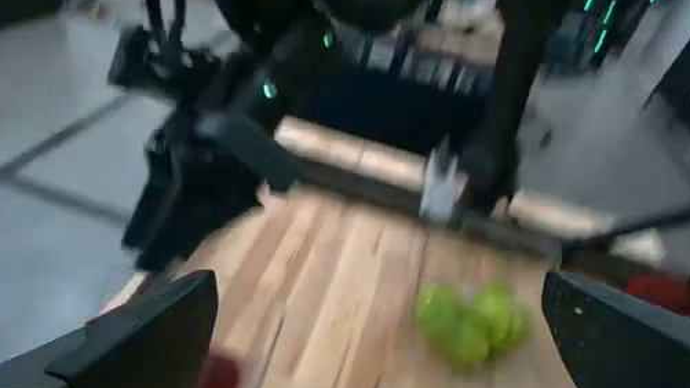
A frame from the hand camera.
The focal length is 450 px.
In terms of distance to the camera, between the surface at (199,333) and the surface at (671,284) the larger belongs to the surface at (671,284).
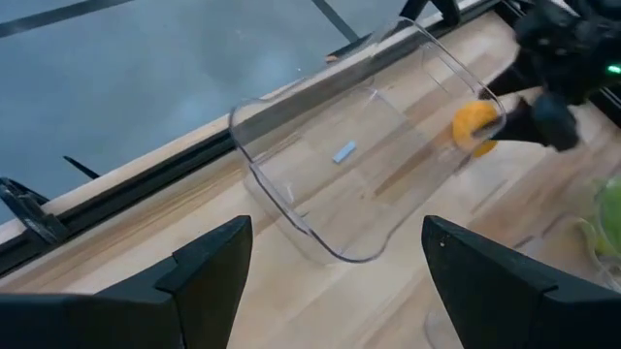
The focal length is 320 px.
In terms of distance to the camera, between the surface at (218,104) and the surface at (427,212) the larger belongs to the surface at (218,104).
